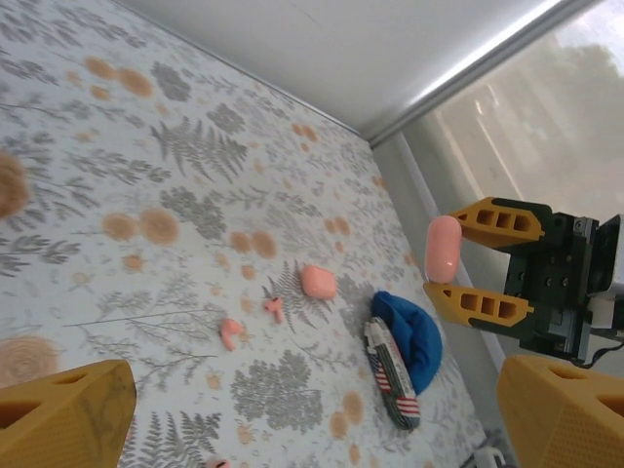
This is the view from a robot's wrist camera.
find the forward offset of the pink case at (317, 280) from the fingertips along the tool axis
[A] 14.7 in
[B] 6.7 in
[C] 10.0 in
A
How far must the arm move sideways so the gripper is aligned with the pink case at (317, 280)?
Right 0.3 in.
